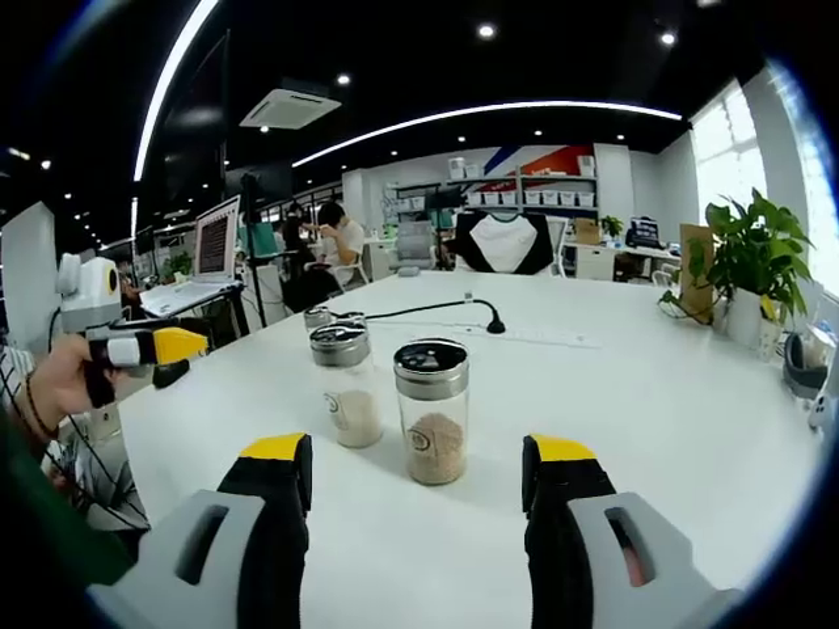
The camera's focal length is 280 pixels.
Measured from the camera, what are the coordinates of the laptop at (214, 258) along x right, y down, z forward? Please use mm. -> -608, -163, 657
Along the camera axes (x right, y down, z forward), how far is the seasoning bottle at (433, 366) from the camera in each direction? Give signed values in mm. -> 11, 35, 177
